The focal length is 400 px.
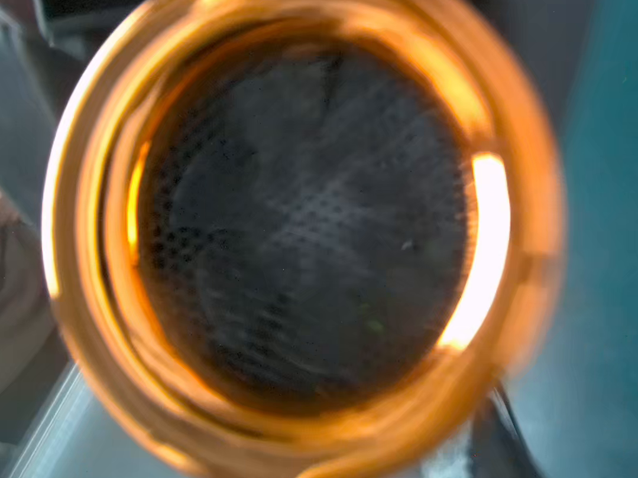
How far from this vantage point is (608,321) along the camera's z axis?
0.292 m

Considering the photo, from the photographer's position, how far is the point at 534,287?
58 millimetres

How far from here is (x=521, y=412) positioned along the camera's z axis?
0.305m

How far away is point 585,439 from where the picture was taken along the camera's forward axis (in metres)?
0.272

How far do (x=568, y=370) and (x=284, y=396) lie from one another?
1.034ft

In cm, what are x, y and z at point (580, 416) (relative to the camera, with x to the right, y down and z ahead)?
(19.1, 12.0, 27.9)

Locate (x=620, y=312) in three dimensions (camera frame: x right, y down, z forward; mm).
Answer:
(236, 54, 290)

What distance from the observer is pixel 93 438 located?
628 mm

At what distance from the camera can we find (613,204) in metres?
0.326

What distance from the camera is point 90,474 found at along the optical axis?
59.1 centimetres

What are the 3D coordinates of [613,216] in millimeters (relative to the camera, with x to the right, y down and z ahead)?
(261, -18, 321)

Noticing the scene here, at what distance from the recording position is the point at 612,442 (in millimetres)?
262

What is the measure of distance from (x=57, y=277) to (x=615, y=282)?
367 mm

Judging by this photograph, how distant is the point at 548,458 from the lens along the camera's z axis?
0.281m
